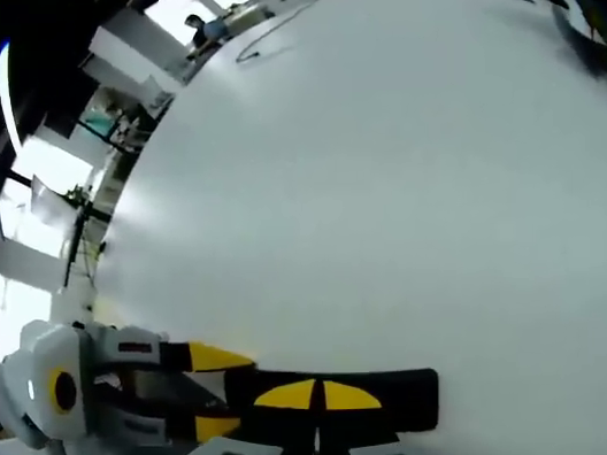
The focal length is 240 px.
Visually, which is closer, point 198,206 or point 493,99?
point 493,99

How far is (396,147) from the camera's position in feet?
0.589

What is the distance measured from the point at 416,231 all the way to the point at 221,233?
0.608 ft

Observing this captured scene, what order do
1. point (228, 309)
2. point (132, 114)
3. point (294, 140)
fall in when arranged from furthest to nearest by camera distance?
point (132, 114) > point (294, 140) > point (228, 309)

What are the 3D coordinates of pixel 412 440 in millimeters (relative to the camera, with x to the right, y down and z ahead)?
(63, 121, 89)

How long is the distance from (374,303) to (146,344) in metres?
0.157

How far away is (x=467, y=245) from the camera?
0.125 metres

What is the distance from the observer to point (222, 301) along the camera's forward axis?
0.205m

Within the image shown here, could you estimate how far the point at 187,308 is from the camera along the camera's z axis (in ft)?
0.748

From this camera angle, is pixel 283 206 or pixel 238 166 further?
pixel 238 166

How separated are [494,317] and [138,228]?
0.533 m

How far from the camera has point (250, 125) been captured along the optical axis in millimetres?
310

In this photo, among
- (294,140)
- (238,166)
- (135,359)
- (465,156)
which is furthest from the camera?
(238,166)

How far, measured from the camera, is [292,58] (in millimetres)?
364

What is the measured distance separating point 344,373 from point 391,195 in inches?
4.86

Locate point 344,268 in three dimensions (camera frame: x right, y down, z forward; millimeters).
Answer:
(27, 27, 161)

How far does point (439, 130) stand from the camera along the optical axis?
166 mm

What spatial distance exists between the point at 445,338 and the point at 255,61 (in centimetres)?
60.0

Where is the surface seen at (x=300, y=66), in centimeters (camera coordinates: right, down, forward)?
(-0.8, -26.3, 33.0)

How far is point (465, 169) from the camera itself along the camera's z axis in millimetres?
144

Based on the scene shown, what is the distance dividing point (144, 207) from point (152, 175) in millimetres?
99

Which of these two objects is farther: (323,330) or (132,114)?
(132,114)

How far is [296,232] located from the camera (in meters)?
0.194
